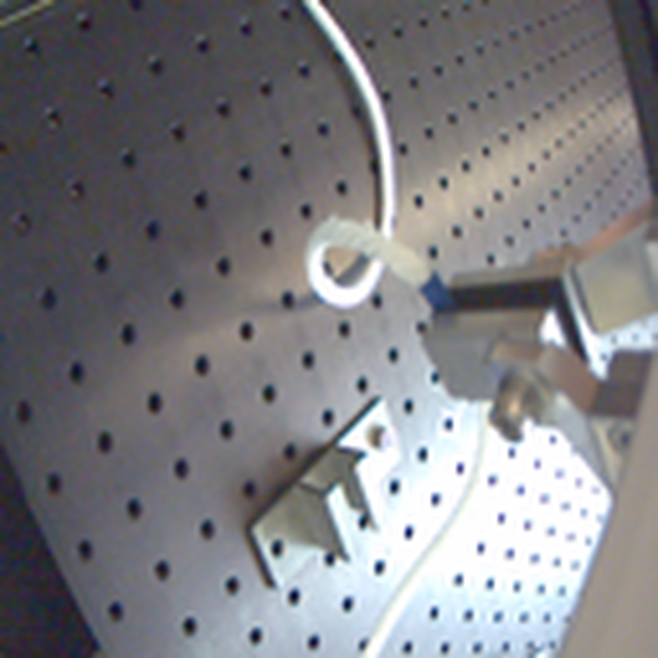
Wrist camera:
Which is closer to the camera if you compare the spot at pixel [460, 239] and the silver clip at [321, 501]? the silver clip at [321, 501]
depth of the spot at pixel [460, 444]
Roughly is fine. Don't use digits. thirteen inches
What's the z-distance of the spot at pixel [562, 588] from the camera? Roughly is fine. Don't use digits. sixteen inches
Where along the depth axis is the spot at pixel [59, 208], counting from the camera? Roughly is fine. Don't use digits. eight inches
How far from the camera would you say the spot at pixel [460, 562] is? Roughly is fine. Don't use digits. thirteen inches
